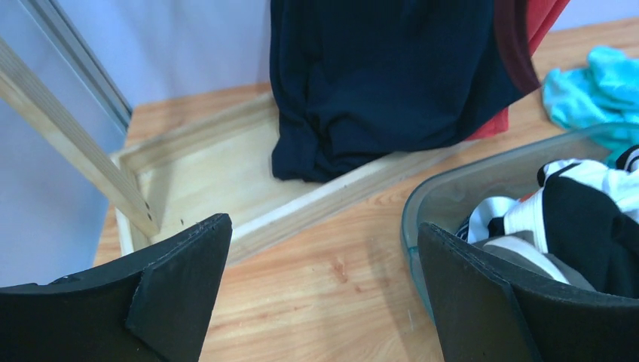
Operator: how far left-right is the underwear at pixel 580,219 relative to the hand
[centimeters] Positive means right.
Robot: 22.9
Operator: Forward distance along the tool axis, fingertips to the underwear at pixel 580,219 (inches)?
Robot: 3.3
